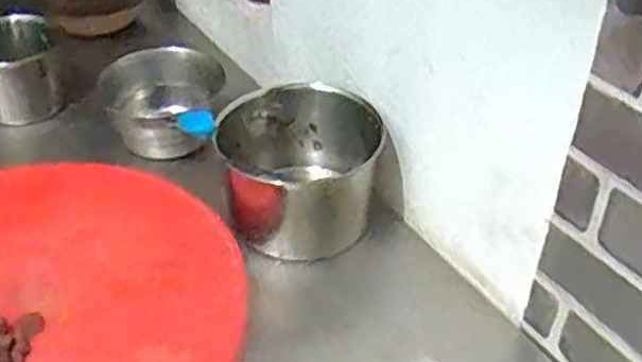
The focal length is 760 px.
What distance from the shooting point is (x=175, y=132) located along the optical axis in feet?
2.827

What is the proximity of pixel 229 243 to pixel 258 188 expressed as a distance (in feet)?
0.199

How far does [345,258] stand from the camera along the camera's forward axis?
2.609 feet

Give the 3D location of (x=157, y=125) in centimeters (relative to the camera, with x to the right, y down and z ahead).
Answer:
(-18.4, -6.2, 85.7)

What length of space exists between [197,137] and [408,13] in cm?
28.6

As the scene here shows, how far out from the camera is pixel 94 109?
3.091ft

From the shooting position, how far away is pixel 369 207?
2.628ft

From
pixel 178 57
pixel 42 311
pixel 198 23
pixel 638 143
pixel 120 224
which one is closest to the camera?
pixel 638 143

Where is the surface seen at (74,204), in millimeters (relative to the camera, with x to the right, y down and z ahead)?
(-253, 24, 780)

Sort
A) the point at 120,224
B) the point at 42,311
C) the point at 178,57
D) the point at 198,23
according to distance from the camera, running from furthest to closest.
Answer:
1. the point at 198,23
2. the point at 178,57
3. the point at 120,224
4. the point at 42,311

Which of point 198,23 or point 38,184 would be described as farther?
point 198,23

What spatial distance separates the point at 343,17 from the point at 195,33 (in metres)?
0.388

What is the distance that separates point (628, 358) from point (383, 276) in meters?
0.253

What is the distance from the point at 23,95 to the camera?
970 millimetres

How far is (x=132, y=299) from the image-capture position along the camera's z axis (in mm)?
692

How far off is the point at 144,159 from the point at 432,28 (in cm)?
38.5

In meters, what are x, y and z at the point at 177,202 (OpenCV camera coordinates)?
(-0.146, 0.022, 0.777)

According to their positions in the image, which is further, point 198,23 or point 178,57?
point 198,23

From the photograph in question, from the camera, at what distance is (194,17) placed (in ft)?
3.679

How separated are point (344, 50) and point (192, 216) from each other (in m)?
0.242

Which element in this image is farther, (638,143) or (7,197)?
(7,197)

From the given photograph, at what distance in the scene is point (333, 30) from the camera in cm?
83.2

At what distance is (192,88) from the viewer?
976mm
